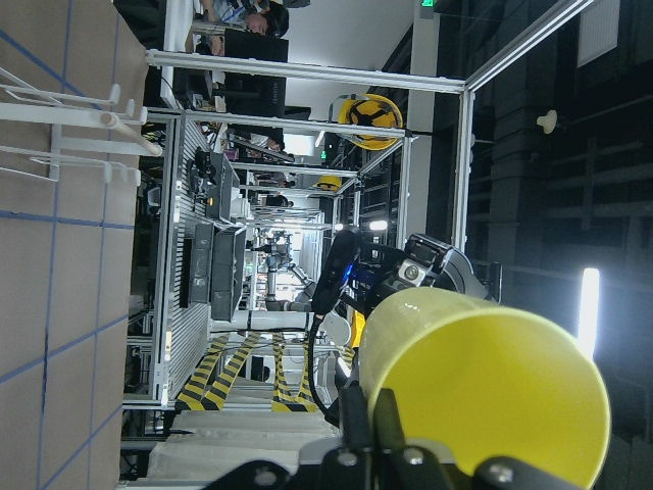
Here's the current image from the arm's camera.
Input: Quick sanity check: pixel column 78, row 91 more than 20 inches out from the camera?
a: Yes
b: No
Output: a
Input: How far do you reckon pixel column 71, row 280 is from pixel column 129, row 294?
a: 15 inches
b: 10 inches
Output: a
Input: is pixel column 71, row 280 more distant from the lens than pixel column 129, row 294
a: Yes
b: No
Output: b
